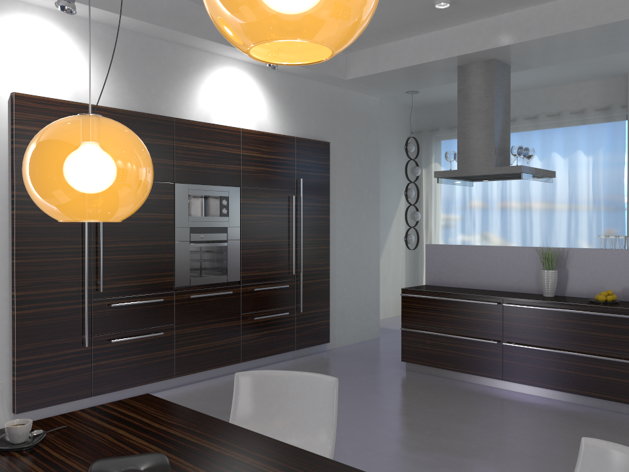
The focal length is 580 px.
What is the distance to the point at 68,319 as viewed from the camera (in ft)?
15.2

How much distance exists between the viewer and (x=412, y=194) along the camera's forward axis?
8.66 m

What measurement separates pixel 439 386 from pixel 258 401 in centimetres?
310

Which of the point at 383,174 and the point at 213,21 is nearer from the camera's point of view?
the point at 213,21

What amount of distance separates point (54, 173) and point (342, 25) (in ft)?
2.93

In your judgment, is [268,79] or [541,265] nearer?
[541,265]

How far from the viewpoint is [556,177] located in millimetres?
8403

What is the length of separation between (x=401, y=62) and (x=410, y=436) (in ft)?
12.8

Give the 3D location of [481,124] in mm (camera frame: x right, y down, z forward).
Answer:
(1727, -1148, 6028)

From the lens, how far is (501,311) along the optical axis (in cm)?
536

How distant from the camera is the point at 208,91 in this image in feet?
18.7

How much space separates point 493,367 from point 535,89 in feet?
16.1

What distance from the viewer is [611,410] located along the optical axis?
480cm

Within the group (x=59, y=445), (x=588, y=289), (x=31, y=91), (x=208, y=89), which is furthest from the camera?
(x=208, y=89)

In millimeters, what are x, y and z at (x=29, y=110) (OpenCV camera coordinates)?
(-2153, -949, 4372)

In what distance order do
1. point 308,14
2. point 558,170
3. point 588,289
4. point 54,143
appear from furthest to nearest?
point 558,170 → point 588,289 → point 54,143 → point 308,14

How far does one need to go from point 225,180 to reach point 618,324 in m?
3.71

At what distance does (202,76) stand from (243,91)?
0.53 meters

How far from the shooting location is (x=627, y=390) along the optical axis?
15.3 ft

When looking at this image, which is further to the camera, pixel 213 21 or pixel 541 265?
pixel 541 265

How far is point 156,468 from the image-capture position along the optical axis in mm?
1733

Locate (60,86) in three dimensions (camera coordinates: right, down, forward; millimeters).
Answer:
(-2021, -1187, 4602)

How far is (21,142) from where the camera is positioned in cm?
433
